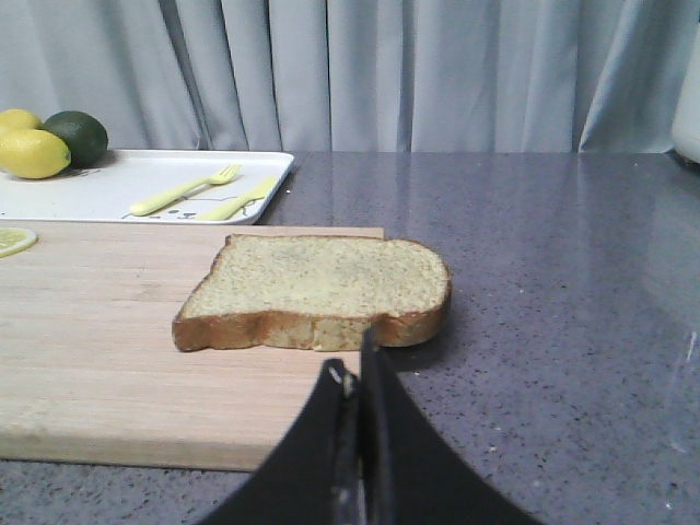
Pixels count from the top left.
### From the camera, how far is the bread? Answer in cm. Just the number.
29.3

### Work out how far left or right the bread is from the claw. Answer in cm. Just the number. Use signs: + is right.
-1.7

